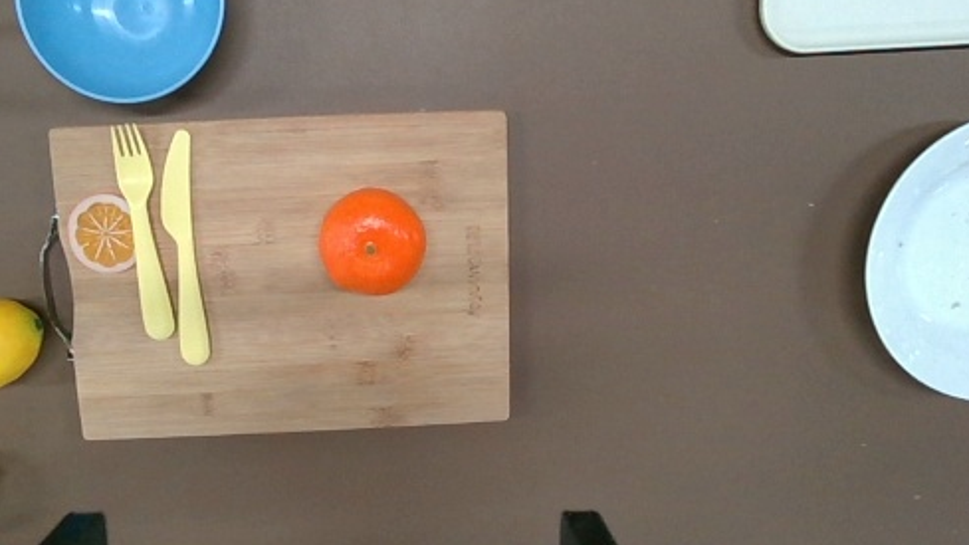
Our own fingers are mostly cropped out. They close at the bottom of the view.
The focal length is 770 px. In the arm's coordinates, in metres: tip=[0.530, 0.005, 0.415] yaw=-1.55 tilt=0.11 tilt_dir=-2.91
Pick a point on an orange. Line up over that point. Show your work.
Orange: at (371, 240)
Going straight down, the gripper lands at: (356, 228)
Offset right in the picture ≈ 0.010 m
Offset up in the picture ≈ -0.008 m
Picture right, in the arm's axes = (cos(yaw), sin(yaw)) = (cos(-1.55), sin(-1.55)) = (0.021, -1.000)
Picture up, in the arm's axes = (-sin(yaw), cos(yaw)) = (1.000, 0.021)
Move = offset right · picture right + offset up · picture up = 0.010 · (0.021, -1.000) + (-0.008) · (1.000, 0.021) = (-0.008, -0.010) m
Target = tip + move = (0.530, 0.005) + (-0.008, -0.010) = (0.522, -0.005) m
Length of the move = √((-0.008)² + (-0.010)²) = 0.013 m
Already lined up (within 0.02 m)? 0.013 < 0.02, so yes
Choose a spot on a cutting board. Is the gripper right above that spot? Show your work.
Cutting board: at (310, 357)
Going straight down, the gripper lands at: (356, 228)
Offset right in the picture ≈ -0.038 m
Offset up in the picture ≈ -0.108 m
Picture right, in the arm's axes = (cos(yaw), sin(yaw)) = (cos(-1.55), sin(-1.55)) = (0.021, -1.000)
Picture up, in the arm's axes = (-sin(yaw), cos(yaw)) = (1.000, 0.021)
Move = offset right · picture right + offset up · picture up = -0.038 · (0.021, -1.000) + (-0.108) · (1.000, 0.021) = (-0.109, 0.036) m
Target = tip + move = (0.530, 0.005) + (-0.109, 0.036) = (0.421, 0.041) m
Length of the move = √((-0.109)² + 0.036²) = 0.115 m
Lined up (within 0.02 m)? 0.115 ≥ 0.02, so no
